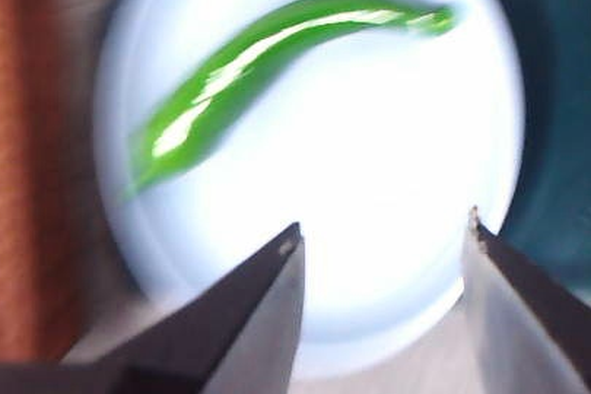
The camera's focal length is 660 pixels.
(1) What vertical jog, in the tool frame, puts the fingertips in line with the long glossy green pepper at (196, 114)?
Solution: Down by 3.3 cm.
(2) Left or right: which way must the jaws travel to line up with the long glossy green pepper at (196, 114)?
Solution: Left.
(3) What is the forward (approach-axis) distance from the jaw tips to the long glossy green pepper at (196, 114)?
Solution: 16.4 cm.
